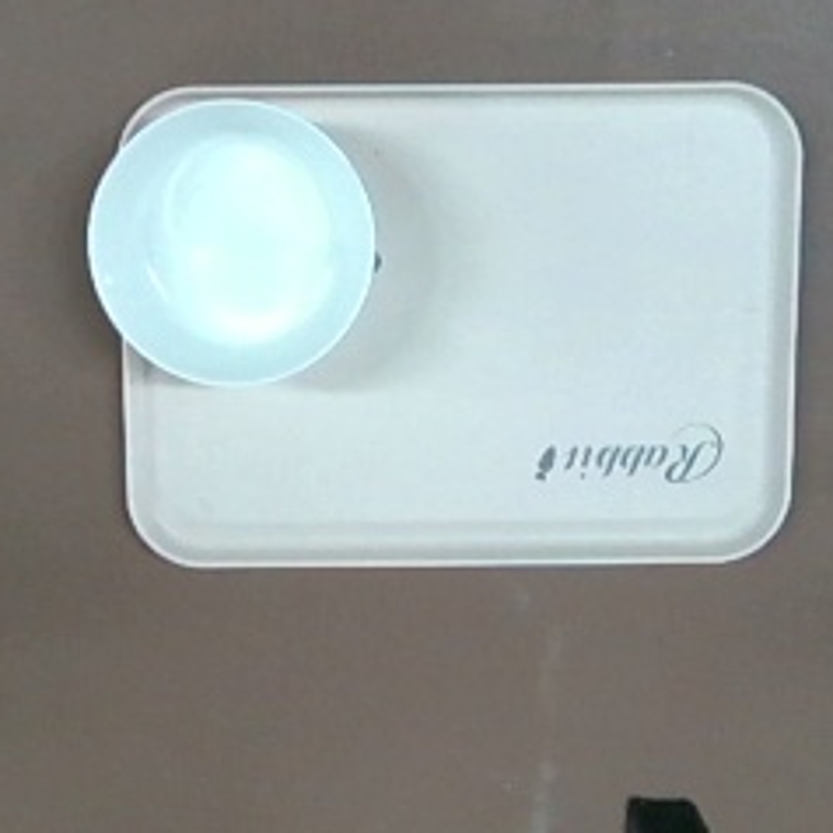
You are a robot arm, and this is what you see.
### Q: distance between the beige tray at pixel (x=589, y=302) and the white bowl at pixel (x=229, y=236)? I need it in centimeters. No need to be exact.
Best guess: 17 centimeters.

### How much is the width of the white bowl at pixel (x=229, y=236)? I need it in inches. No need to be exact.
roughly 5 inches

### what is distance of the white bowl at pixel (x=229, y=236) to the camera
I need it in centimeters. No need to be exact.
Around 60 centimeters.

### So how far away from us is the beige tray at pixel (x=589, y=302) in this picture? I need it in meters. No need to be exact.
It's about 0.62 meters away.

